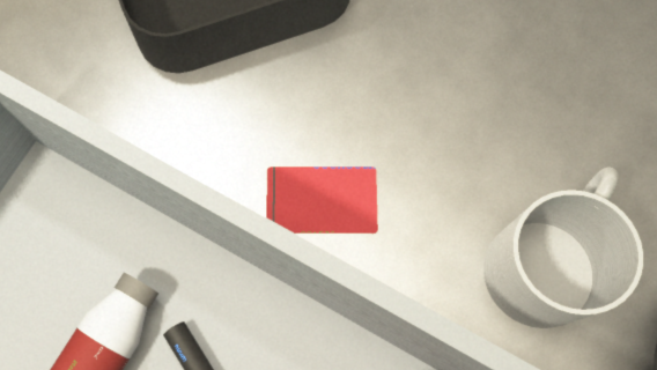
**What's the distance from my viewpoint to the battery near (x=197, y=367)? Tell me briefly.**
Somewhere near 50.8 centimetres.

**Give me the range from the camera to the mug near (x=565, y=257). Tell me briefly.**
56.0 centimetres from the camera.

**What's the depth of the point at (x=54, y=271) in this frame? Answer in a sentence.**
The camera is 54.2 centimetres from the point at (x=54, y=271).

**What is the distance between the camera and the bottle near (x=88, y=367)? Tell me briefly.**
Estimated at 48.1 centimetres.

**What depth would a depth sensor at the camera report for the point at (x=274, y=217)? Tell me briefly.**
56.3 centimetres from the camera.

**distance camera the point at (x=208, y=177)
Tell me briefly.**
Approximately 57.2 centimetres.

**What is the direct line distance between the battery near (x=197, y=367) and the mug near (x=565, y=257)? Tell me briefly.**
Looks like 28.3 centimetres.

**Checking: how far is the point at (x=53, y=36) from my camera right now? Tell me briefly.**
60.4 centimetres, roughly.

